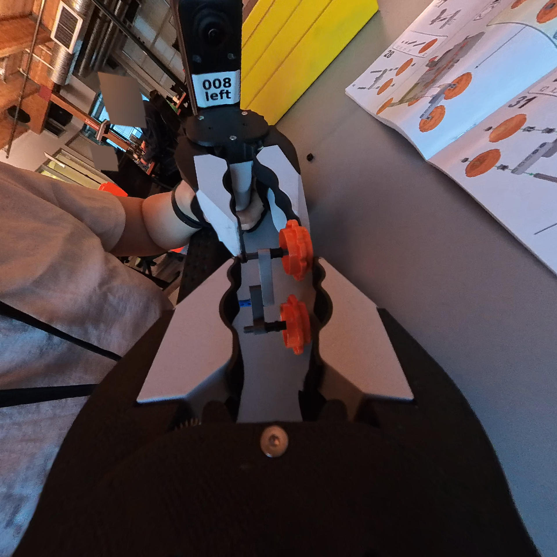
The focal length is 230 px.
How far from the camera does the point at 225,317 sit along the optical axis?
0.094 meters

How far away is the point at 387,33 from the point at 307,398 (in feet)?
1.263

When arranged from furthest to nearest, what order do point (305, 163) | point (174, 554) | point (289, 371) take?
point (305, 163), point (289, 371), point (174, 554)

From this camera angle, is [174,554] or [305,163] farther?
[305,163]

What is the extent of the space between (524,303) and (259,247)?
8.32 inches

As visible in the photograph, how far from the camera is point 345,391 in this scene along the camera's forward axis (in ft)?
0.216

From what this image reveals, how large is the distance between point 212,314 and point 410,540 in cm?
7.6

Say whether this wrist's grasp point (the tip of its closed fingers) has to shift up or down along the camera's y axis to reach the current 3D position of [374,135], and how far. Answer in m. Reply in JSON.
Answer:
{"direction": "up", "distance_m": 0.114}

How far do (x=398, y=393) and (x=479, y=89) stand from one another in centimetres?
18.5

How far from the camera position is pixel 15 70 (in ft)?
14.390

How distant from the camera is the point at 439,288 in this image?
0.122m

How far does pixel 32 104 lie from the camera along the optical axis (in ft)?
16.001

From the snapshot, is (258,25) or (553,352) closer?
(553,352)

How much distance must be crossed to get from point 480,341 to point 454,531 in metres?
0.088

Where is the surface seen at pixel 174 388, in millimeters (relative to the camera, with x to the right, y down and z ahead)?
(-29, 30, 65)

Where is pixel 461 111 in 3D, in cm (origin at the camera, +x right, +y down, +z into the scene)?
(11.4, -10.3, 14.5)

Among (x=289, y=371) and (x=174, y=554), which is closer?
(x=174, y=554)

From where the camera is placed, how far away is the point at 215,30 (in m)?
0.159

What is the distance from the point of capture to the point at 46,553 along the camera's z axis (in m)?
0.037

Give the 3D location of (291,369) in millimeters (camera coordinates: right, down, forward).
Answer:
(9, 65, 166)

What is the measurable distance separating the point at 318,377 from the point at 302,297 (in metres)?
0.115

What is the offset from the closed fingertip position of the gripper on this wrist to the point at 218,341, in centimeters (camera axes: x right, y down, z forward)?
(-1.9, 3.4, -7.4)

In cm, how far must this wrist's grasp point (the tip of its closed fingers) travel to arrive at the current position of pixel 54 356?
24.5

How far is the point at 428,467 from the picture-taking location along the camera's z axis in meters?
0.046

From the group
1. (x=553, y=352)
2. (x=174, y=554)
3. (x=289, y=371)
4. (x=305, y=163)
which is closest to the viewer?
(x=174, y=554)

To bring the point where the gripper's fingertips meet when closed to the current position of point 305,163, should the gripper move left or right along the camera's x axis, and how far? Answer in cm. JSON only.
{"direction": "right", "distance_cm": 3.3}

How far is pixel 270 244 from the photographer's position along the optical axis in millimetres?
251
